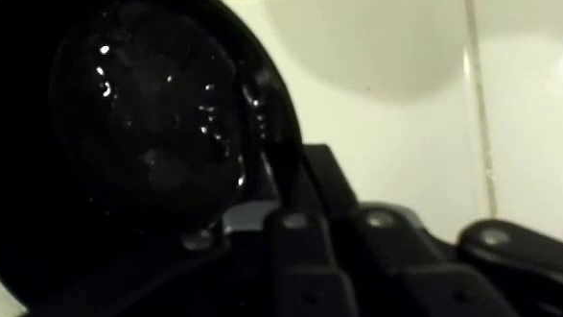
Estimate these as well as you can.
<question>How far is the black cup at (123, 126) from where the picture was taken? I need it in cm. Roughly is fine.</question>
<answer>Approx. 19 centimetres.</answer>
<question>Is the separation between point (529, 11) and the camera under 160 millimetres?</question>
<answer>No.</answer>
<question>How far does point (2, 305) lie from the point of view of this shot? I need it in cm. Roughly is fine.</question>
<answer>Approx. 48 centimetres.</answer>
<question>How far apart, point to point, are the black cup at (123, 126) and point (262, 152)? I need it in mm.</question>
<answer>Approx. 44 millimetres.</answer>
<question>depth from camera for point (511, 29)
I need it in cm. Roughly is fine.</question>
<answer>Approx. 25 centimetres.</answer>
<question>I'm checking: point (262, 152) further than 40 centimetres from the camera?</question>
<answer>No.</answer>
